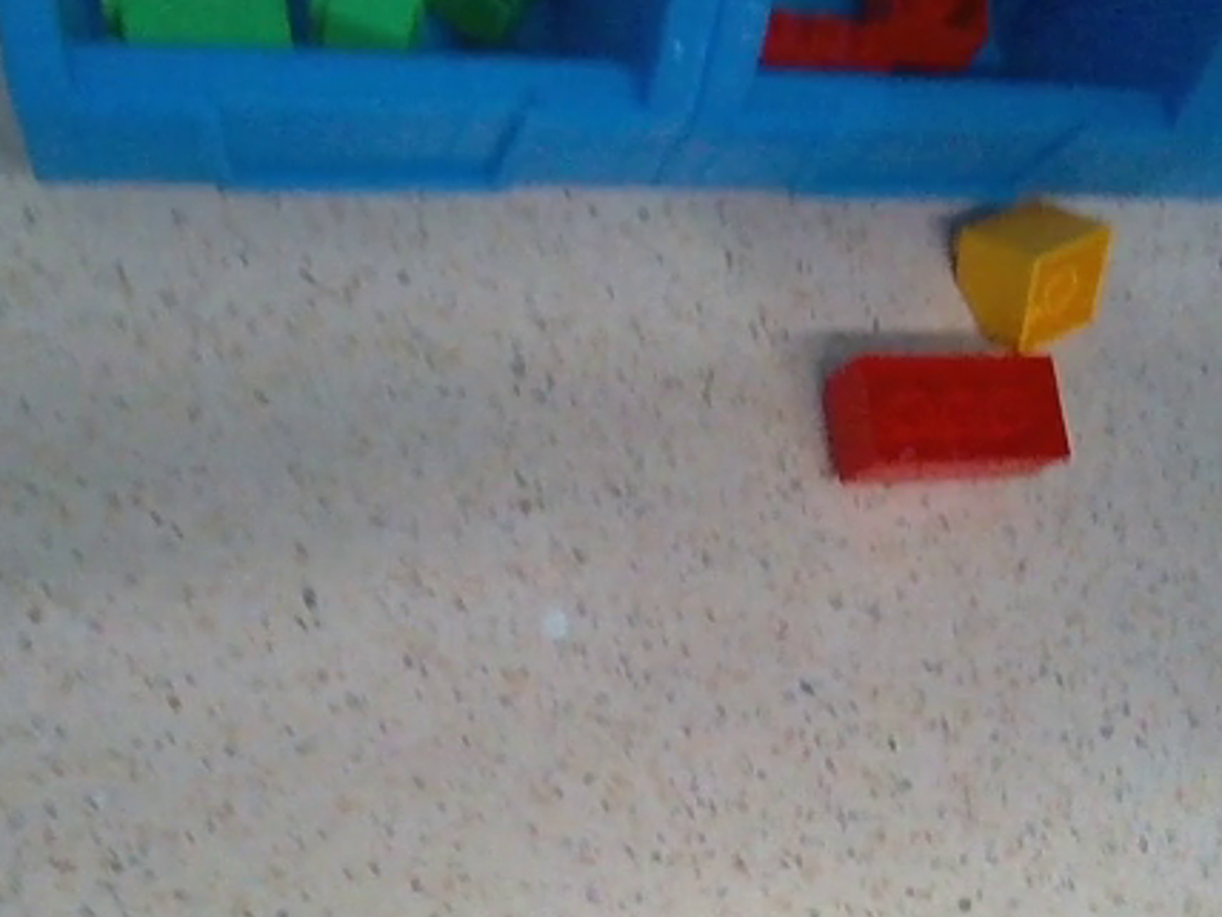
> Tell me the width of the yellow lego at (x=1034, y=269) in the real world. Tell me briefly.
4.3 cm
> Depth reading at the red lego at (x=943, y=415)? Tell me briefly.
Roughly 30.7 cm.
